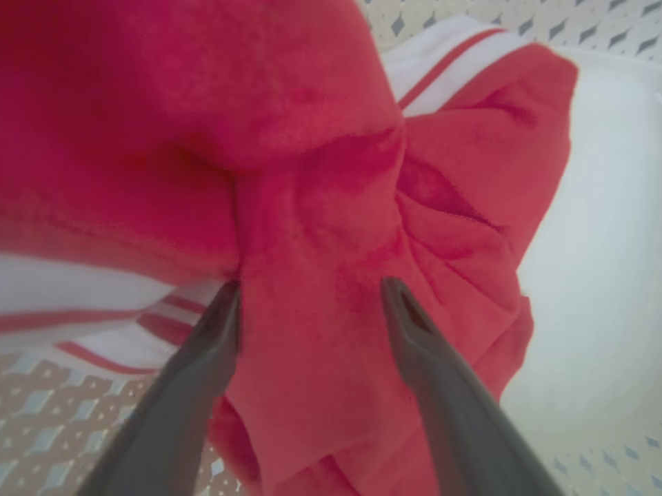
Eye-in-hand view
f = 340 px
**Question:** Of the spot at [543, 251] and the spot at [49, 468], which lies nearer to the camera? Reply in plain English.
**Answer:** Closer: the spot at [49, 468]

**Question:** Which is farther from the spot the photo was taken from, the spot at [38, 415] or the spot at [575, 17]? Reply in plain English.
**Answer:** The more distant is the spot at [575, 17].

**Question:** Compare the depth of the spot at [651, 156] and the spot at [32, 403]. Which is farther? Reply in plain English.
**Answer:** The farther one is the spot at [651, 156].

